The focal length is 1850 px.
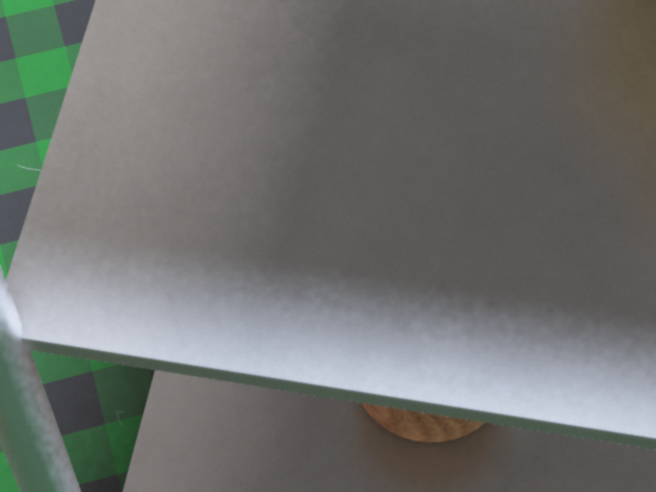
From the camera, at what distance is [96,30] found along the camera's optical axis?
47.8 centimetres

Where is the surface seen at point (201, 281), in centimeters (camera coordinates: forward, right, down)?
(43.9, -3.0, 0.8)

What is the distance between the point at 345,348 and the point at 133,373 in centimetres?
21.9

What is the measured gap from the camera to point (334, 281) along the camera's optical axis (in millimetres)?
438

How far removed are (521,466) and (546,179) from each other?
0.180m

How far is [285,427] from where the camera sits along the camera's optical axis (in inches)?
24.28

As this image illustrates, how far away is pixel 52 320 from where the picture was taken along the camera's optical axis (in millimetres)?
435

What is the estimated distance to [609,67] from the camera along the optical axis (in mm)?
468

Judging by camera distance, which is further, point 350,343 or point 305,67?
point 305,67

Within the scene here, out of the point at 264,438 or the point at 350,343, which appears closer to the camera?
the point at 350,343

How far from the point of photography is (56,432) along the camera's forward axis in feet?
1.569

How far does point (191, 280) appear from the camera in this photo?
439mm

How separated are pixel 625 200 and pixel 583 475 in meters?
0.180

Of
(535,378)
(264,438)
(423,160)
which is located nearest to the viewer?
(535,378)

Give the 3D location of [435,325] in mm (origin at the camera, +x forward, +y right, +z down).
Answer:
(431, 25, 18)

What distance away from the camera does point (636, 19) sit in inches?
18.71

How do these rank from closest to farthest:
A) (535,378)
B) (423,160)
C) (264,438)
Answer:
1. (535,378)
2. (423,160)
3. (264,438)

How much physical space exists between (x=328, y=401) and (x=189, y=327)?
0.194 meters

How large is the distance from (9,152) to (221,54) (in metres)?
0.230

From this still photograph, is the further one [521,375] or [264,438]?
[264,438]

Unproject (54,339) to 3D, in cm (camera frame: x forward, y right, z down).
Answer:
(43.2, -6.4, 2.2)

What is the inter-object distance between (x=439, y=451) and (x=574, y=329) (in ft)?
0.619

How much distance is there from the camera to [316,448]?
61.2 centimetres
